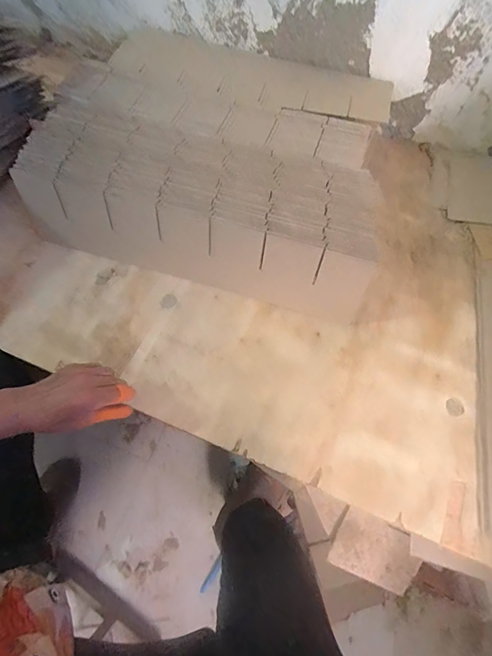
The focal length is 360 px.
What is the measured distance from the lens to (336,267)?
51.8 cm

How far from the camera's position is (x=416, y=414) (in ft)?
1.691

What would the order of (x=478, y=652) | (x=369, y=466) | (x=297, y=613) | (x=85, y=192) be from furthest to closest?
(x=478, y=652) → (x=85, y=192) → (x=369, y=466) → (x=297, y=613)

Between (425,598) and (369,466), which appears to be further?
(425,598)

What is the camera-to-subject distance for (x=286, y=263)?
1.879ft

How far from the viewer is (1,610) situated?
28.6 centimetres

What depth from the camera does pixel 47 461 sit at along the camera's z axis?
78.6cm

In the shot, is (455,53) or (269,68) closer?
(455,53)

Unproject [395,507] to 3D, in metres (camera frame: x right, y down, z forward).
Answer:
(0.191, 0.229, 0.463)

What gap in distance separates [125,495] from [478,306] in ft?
2.547

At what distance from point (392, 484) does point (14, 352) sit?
574 millimetres

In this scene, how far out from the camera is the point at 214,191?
54.3 cm

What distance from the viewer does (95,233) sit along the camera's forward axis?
67.8 cm

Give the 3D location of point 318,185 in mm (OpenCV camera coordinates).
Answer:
(109, -213, 541)

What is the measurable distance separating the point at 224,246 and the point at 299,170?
16.4 cm

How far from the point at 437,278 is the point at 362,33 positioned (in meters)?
0.465

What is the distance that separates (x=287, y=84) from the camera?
688 millimetres

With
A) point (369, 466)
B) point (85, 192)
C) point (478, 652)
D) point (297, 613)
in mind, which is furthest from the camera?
point (478, 652)

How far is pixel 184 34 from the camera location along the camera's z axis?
2.607 ft

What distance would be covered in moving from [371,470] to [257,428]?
0.161 meters

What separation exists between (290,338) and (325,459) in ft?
0.615

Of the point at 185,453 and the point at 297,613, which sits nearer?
the point at 297,613

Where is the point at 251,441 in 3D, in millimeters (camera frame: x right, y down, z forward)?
(8, 159, 505)
